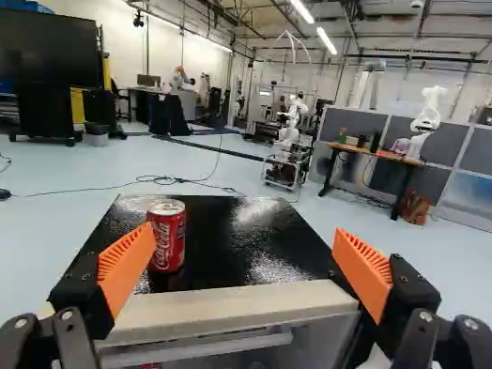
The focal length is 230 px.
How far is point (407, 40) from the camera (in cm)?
699.3
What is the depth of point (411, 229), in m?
2.512
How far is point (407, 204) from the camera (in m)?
2.755
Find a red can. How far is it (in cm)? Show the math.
Pixel: (167, 212)
Endpoints: (166, 200), (166, 272)
Apparent span = 272 - 200 = 72 px
Actual span ≈ 12.1 cm
Depth = focal length * actual span / apparent span = 230 * 12.1 / 72 = 38.7 cm
